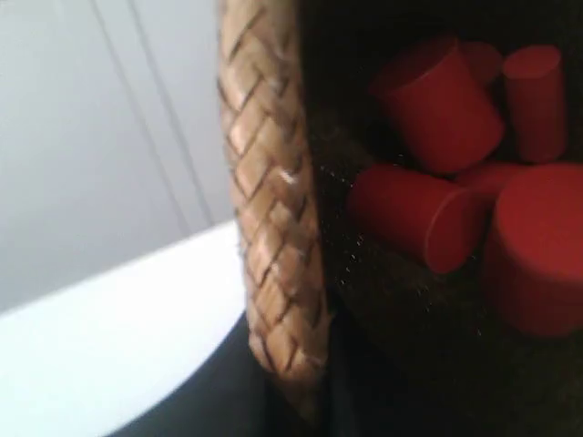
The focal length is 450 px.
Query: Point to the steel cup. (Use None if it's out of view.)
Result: None
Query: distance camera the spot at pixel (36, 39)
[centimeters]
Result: 57.8 centimeters
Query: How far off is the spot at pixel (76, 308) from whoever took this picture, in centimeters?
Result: 66.2 centimeters
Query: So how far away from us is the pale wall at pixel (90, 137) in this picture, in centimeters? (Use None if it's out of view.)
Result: 63.5 centimeters
